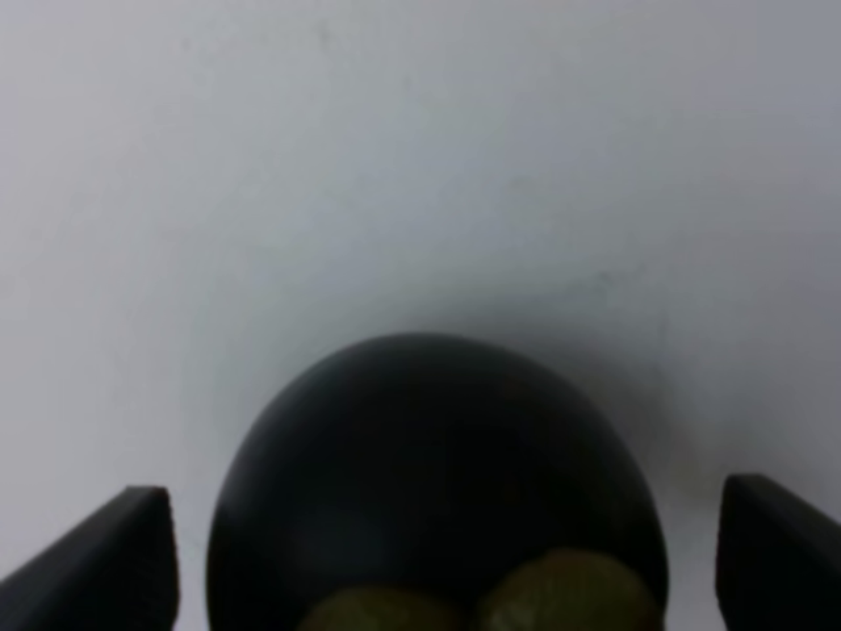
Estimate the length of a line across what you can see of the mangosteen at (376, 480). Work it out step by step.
Physical size ≈ 5.6 cm
Opposite edges: (221, 491), (635, 463)
Apparent size = √((635 − 221)² + (491 − 463)²) = 415 px
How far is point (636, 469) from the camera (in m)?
0.107
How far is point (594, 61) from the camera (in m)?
0.123
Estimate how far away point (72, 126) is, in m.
0.138
